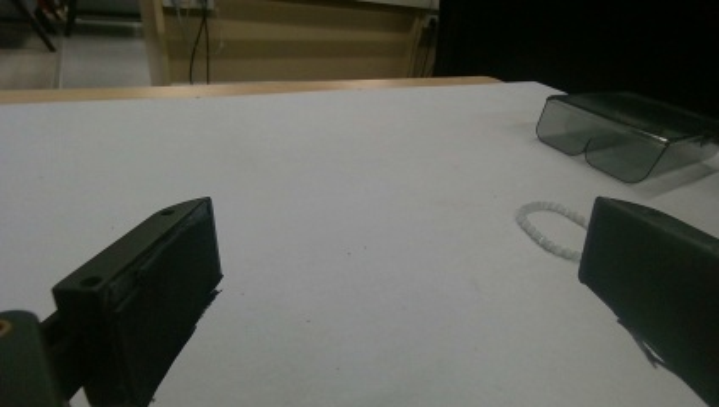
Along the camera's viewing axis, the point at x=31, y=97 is 13.9 inches out.
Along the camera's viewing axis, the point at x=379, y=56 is 71.5 inches out.
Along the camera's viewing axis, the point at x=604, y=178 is 13.9 inches out.
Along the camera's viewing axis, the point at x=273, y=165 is 11.1 inches out.
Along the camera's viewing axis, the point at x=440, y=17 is 62.9 inches out.
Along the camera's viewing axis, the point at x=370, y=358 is 6.1 inches out.
